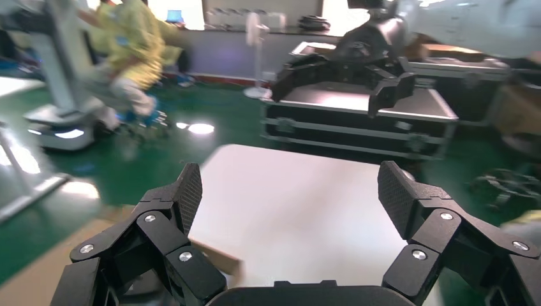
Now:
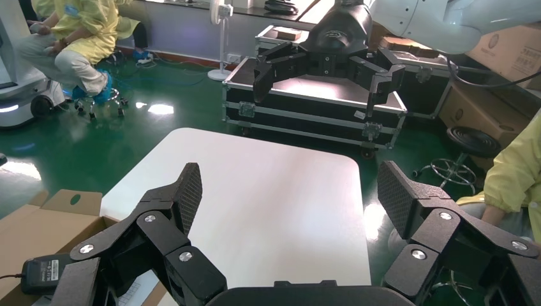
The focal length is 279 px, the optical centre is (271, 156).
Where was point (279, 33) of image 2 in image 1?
[313, 49]
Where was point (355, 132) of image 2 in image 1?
[398, 144]
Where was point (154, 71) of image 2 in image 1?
[195, 93]
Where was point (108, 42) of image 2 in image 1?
[154, 67]
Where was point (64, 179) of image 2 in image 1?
[120, 196]
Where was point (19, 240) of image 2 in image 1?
hidden
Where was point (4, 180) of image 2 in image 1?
[69, 198]
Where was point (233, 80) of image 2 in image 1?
[273, 98]
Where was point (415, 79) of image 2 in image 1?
[463, 85]
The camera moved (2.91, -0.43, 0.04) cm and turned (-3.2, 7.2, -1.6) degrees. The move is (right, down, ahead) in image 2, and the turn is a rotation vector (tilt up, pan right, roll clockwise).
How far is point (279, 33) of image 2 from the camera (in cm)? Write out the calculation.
Match in image 1: (313, 49)
Lens distortion: small
With the camera's turn undone = (313, 49) rotated by (3.2, -7.2, 1.6) degrees = (281, 33)
Disparity in x = 281 − 279 = 2 px, too small to triangulate
Depth ≈ 230.3 cm
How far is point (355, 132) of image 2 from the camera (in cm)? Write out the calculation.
Match in image 1: (398, 144)
Lens distortion: small
With the camera's turn undone = (398, 144) rotated by (3.2, -7.2, 1.6) degrees = (359, 132)
Disparity in x = 359 − 355 = 4 px, too small to triangulate
Depth ≈ 181.2 cm
